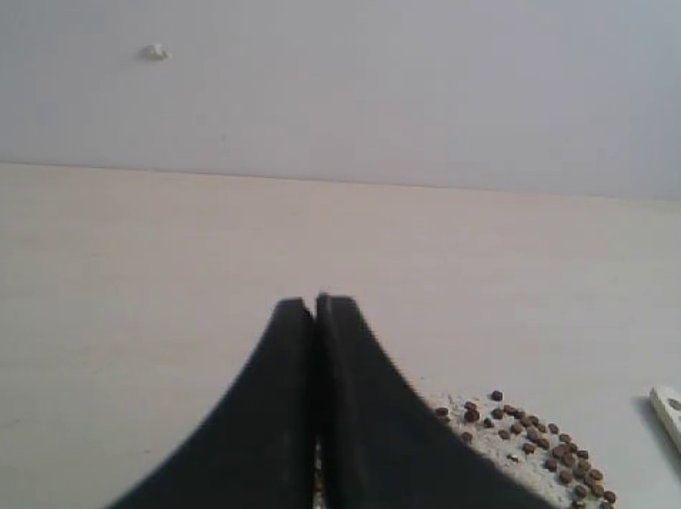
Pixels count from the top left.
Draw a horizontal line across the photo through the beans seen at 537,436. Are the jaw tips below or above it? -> Above
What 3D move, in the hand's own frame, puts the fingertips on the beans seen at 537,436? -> 15.3cm right, 26.9cm down, 28.1cm forward
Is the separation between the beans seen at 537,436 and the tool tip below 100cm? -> Yes
